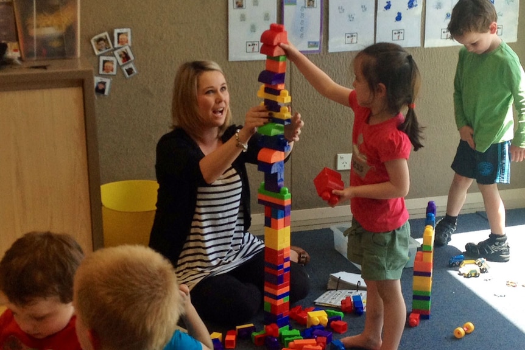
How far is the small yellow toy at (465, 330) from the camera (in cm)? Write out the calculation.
Opposite edges: (453, 335), (473, 325)
Physical size ≈ 7.8 cm
Size in the image = √((473 − 453)² + (335 − 325)²) = 22 px
Focal length ≈ 670 px
Depth = focal length × physical size ÷ size in the image = 670 × 7.8 ÷ 22 = 237.5 cm
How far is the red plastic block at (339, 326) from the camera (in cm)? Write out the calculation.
Opposite edges: (329, 327), (347, 327)
Physical size ≈ 6.1 cm
Size in the image = 347 − 329 = 18 px
Depth = focal length × physical size ÷ size in the image = 670 × 6.1 ÷ 18 = 227.1 cm
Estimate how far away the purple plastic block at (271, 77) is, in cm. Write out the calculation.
Opposite edges: (258, 76), (284, 79)
Physical size ≈ 7.8 cm
Size in the image = √((284 − 258)² + (79 − 76)²) = 26 px
Depth = focal length × physical size ÷ size in the image = 670 × 7.8 ÷ 26 = 201.0 cm
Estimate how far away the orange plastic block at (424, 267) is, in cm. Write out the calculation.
Opposite edges: (414, 265), (432, 268)
Physical size ≈ 6.6 cm
Size in the image = √((432 − 414)² + (268 − 265)²) = 18 px
Depth = focal length × physical size ÷ size in the image = 670 × 6.6 ÷ 18 = 245.7 cm
